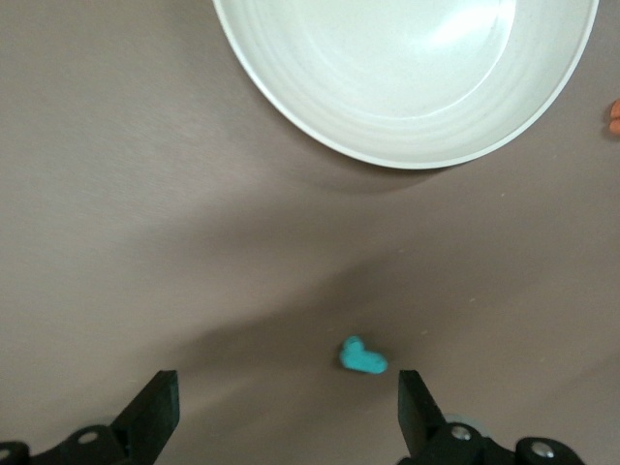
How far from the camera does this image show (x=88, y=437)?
0.102m

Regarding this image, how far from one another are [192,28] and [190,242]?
4.32 inches

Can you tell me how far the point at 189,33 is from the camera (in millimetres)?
189

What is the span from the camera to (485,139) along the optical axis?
20.4 centimetres

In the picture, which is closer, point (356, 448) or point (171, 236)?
point (171, 236)

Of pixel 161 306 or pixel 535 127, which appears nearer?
pixel 161 306

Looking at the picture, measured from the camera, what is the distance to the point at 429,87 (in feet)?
0.681

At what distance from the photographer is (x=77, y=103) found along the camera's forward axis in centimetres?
18.4

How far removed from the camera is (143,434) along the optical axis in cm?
12.0

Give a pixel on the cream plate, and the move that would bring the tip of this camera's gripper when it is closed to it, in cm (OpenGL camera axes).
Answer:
(407,78), offset (6.2, 14.9, -4.1)

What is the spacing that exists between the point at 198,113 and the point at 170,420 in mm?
144

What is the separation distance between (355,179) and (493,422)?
0.186 meters

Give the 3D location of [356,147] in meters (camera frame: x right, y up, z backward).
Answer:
(0.022, 0.046, -0.192)

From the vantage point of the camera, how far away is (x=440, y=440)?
10.2 centimetres

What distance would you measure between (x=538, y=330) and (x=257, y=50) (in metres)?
0.241

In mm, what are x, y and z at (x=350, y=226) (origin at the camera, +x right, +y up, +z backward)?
(21, 6, -216)

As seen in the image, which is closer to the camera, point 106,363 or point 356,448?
point 106,363

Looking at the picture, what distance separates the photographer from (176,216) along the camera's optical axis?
0.650ft
